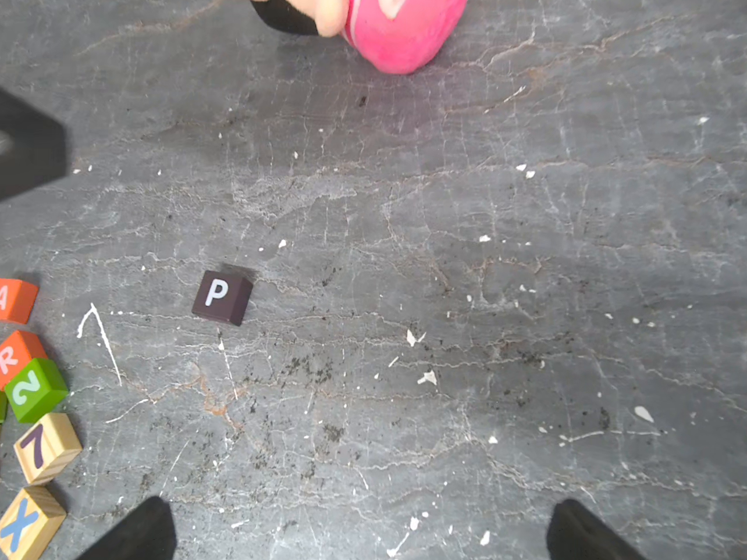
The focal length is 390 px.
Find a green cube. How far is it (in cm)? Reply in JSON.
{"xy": [36, 389], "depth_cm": 26.4}
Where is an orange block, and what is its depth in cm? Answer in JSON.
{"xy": [9, 300], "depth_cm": 29.4}
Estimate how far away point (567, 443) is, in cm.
20.7
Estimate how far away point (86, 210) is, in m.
0.326
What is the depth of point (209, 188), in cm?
30.7
